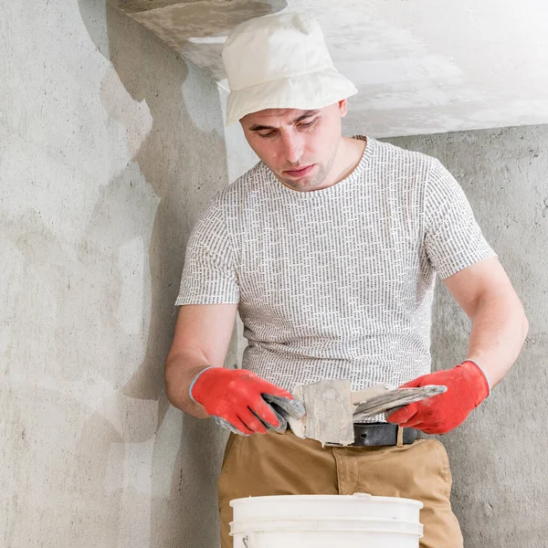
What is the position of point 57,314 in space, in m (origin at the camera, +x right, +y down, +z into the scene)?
(-0.44, 0.08, 1.58)

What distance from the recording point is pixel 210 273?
197 cm

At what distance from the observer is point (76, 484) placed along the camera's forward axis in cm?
162

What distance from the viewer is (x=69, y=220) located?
5.37 feet

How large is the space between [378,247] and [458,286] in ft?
0.73

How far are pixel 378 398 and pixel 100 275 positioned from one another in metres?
0.68

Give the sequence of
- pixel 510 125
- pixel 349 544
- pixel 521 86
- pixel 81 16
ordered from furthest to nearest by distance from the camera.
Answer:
pixel 510 125 → pixel 521 86 → pixel 81 16 → pixel 349 544

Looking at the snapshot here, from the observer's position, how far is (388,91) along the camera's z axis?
96.8 inches

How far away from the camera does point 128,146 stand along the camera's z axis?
190 cm

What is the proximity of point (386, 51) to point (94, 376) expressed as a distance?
117 cm

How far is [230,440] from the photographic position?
2.03m

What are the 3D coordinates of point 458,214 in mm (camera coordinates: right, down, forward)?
(455, -148, 1928)

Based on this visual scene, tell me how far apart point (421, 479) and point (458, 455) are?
3.21 ft

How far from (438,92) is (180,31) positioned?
89cm

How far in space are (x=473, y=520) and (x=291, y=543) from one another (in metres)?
1.51

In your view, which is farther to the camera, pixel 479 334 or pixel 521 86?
pixel 521 86

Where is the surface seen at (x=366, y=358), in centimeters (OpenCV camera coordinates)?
(23, 21, 190)

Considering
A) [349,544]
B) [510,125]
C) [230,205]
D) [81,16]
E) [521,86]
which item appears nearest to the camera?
[349,544]

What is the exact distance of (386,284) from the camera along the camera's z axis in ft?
6.31

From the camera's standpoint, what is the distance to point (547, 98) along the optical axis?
248 centimetres

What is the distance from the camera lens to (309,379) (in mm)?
1885

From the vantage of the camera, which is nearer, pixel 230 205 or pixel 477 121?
pixel 230 205
